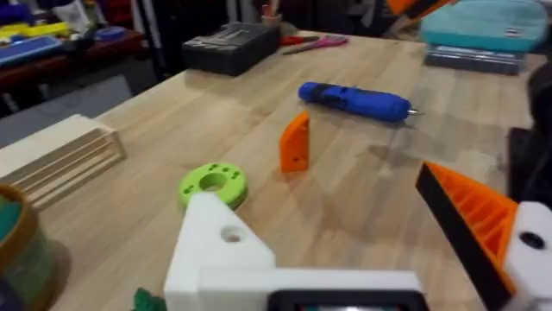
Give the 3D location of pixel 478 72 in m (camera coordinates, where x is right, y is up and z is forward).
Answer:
(0.446, 0.188, 0.684)

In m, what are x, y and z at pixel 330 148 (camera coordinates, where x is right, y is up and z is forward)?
(0.091, 0.017, 0.499)

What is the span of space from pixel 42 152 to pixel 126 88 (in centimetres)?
120.6

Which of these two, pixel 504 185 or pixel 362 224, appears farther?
pixel 504 185

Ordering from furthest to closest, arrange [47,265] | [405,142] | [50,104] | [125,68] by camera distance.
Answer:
1. [125,68]
2. [50,104]
3. [405,142]
4. [47,265]

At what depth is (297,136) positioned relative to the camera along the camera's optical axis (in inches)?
16.54

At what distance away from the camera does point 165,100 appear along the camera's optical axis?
0.670 meters

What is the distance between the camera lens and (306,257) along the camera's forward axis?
13.44 inches

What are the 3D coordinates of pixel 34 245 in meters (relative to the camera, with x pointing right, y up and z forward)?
(-0.220, -0.080, 0.289)

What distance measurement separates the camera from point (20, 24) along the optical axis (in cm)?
148.3

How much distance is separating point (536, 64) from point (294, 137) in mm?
641

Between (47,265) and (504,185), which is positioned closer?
(47,265)

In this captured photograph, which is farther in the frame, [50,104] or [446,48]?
[50,104]

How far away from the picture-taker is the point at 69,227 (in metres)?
0.396

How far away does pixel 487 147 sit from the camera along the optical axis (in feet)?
1.561

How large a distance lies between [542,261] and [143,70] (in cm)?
341.1

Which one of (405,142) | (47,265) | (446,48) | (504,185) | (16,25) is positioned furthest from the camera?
(16,25)

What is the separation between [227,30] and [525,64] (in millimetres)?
710

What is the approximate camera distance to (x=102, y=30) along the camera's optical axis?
58.22 inches

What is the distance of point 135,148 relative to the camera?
53.1cm

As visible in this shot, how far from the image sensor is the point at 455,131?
0.515 meters

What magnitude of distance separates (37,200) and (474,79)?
809 mm

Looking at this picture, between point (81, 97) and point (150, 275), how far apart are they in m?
1.365
